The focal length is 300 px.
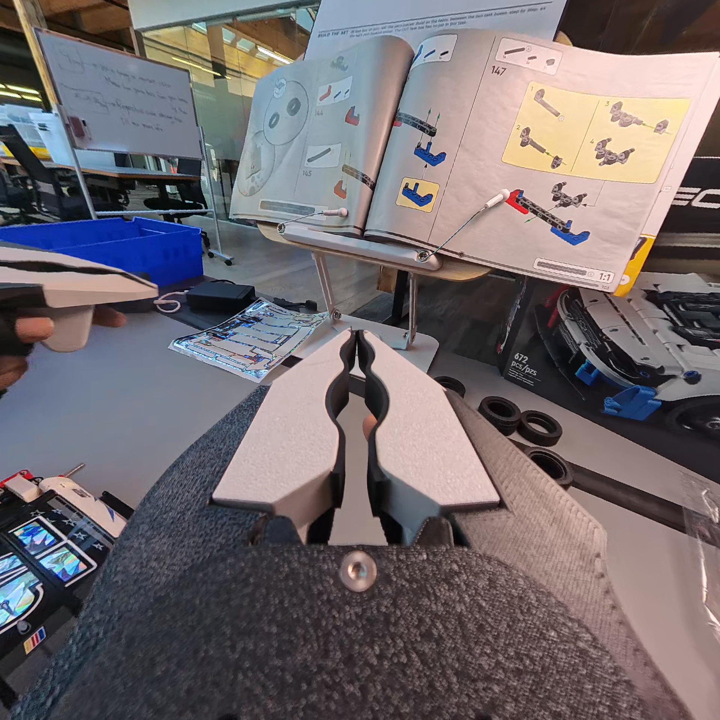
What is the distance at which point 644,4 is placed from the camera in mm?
2830

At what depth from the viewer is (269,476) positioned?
0.226 ft

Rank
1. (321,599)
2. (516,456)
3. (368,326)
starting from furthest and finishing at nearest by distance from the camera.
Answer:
(368,326), (516,456), (321,599)

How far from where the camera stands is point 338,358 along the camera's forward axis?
111mm

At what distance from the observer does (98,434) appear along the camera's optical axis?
29.0 cm

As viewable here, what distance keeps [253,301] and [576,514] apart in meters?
0.587

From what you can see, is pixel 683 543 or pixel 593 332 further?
pixel 593 332

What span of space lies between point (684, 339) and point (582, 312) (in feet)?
0.267

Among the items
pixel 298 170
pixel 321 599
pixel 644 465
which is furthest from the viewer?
pixel 298 170

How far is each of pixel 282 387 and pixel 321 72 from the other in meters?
0.435

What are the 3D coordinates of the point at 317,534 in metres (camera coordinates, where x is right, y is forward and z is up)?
(-0.032, 0.225, -0.130)

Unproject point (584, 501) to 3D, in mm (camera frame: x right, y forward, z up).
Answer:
(197, 264, -124)

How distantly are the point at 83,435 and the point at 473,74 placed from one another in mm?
495

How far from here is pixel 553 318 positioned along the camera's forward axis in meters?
0.349

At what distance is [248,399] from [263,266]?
336.9cm

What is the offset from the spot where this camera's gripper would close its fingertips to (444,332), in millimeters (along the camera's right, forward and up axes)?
(593, 1974, 182)

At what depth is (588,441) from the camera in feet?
1.078

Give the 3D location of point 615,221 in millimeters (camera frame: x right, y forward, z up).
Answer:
(220, 261, 119)

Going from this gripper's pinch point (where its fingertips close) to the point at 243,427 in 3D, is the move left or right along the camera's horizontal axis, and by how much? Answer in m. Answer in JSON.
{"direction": "left", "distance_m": 0.031}

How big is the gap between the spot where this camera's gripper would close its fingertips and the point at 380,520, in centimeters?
16.3

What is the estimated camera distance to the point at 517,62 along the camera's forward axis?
267 millimetres

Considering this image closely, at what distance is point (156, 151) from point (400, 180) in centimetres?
312.1

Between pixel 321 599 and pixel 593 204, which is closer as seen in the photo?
pixel 321 599

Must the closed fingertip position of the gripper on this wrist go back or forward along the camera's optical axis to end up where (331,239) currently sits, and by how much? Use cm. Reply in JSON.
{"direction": "forward", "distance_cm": 19.6}

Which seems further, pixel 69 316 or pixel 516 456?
pixel 69 316

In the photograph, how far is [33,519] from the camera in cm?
15.4

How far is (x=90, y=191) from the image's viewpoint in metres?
2.931
